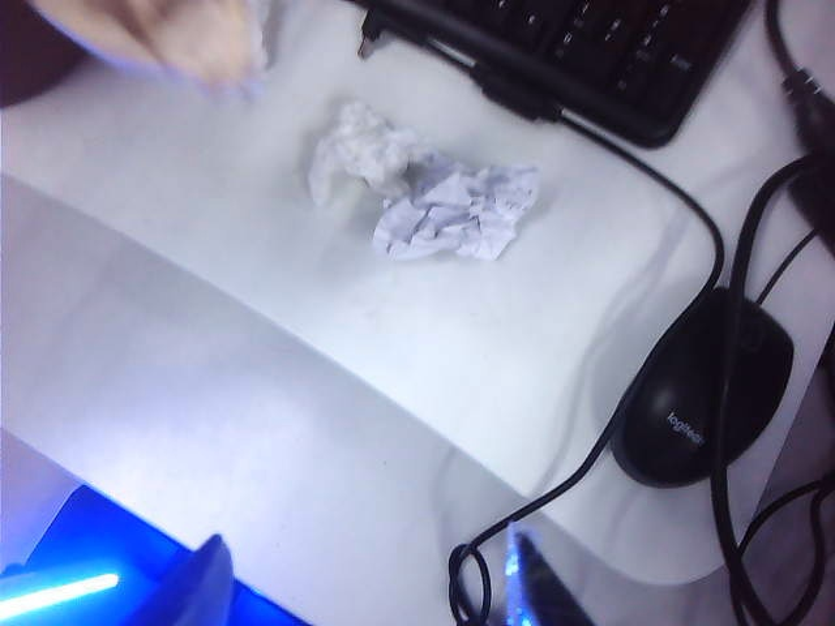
Question: Where does the black mouse sit laterally compared with the fingertips, in mm?
Answer: right 120

Question: Report the depth value at the black mouse. (in mm)
Answer: 284

Question: Shift needed to aim at the keyboard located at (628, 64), excluding any forward motion, in mm?
Answer: right 115 / up 26

Question: if the hand moves 700 millimeters straight ahead, does it still fall short of the keyboard
Write 1 for yes and 0 for no.
Answer: 0

